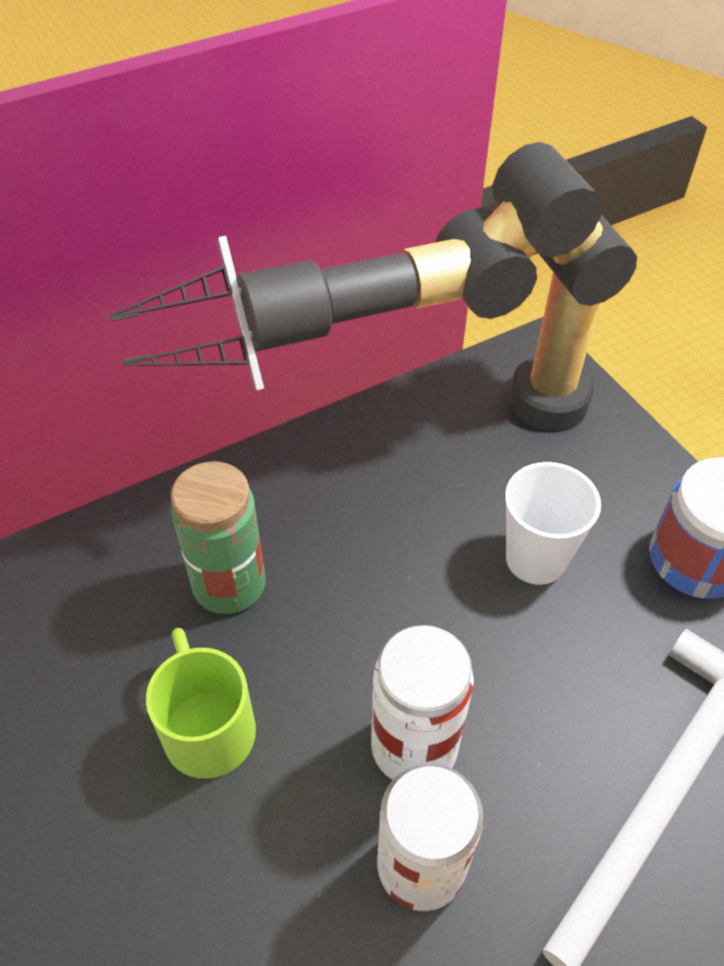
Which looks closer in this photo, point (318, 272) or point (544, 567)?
point (318, 272)

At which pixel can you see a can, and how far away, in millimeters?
(427, 835), 574 millimeters

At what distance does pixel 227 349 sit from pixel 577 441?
41.7cm

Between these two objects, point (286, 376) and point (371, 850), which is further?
point (286, 376)

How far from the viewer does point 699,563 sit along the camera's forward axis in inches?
30.71

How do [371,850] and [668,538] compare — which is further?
[668,538]

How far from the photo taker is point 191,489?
71.6 cm

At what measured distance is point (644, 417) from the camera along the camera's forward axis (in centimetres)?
95.7

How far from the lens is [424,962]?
2.097 ft

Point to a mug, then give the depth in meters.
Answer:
[201, 708], 0.750 meters

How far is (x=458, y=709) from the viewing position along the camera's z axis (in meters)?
0.622

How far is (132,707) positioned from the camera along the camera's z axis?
755 mm

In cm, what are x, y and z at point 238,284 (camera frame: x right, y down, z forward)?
(-9.5, -15.4, 70.5)

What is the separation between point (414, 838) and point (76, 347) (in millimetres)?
623

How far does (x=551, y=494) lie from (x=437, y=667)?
25.9 centimetres

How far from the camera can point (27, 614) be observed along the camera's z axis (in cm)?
80.8

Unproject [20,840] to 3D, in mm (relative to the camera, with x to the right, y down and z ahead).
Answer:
(-259, 271, 689)

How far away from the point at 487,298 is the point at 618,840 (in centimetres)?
43.4

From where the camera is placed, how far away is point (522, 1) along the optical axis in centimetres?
306.1
